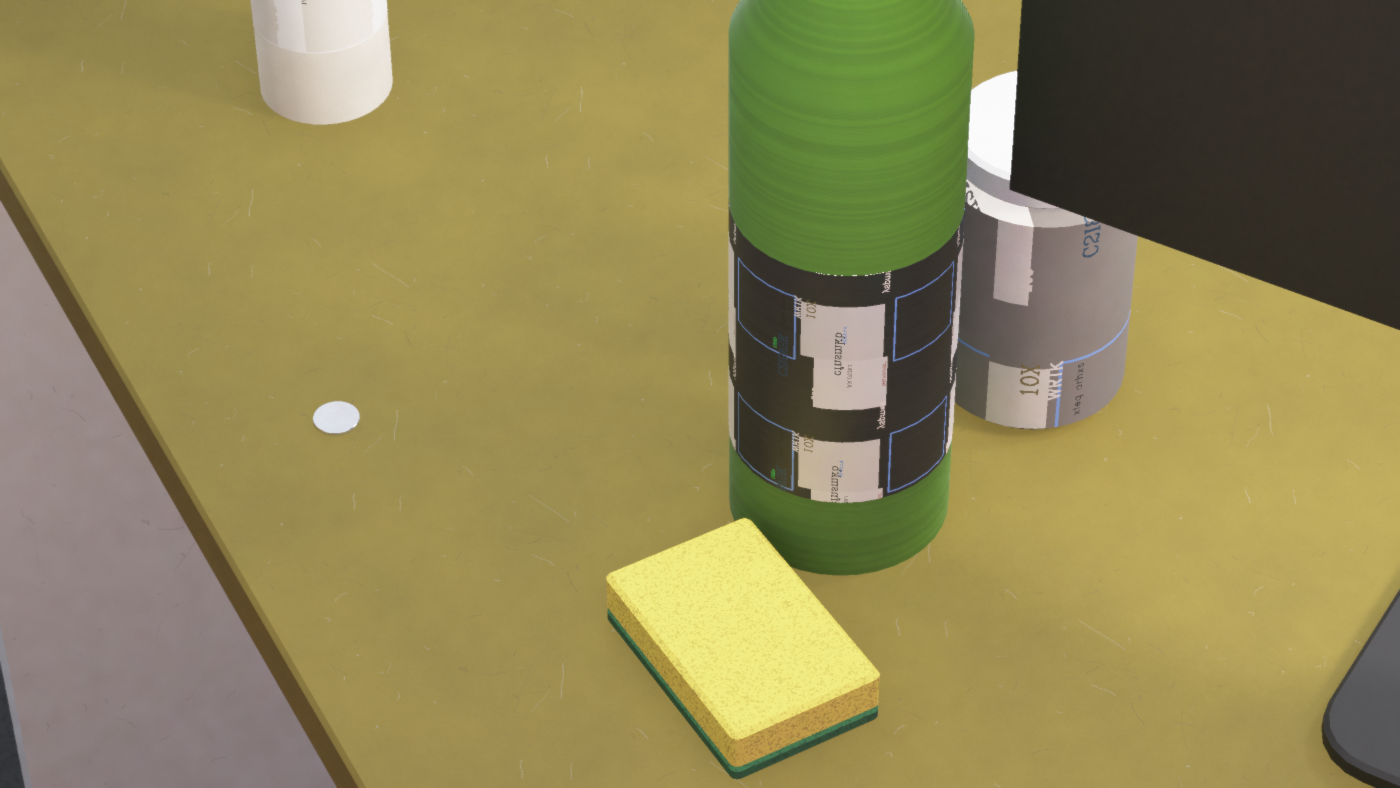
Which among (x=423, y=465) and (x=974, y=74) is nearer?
(x=423, y=465)

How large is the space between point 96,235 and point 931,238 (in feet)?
1.413

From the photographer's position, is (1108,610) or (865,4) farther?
(1108,610)

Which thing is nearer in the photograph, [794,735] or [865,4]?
[865,4]

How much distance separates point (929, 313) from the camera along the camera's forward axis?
4.492 feet

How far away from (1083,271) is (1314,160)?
16.0 cm

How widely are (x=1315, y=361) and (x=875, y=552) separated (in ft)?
0.735

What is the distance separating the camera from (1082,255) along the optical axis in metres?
1.439

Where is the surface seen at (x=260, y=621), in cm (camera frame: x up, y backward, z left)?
(-8.8, -143.5, 17.1)

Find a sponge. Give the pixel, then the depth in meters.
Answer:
[742, 648], 1.383 meters

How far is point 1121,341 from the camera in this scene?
149.4cm

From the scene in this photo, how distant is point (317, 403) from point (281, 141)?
6.88 inches

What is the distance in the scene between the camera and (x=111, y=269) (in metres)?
1.584

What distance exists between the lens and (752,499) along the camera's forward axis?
56.75 inches

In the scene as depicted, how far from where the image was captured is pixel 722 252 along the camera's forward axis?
1.590m

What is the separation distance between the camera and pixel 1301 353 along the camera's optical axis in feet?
5.052

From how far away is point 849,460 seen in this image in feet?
4.605

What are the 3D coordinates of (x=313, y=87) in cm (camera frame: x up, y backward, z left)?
(13.6, -164.2, 17.2)
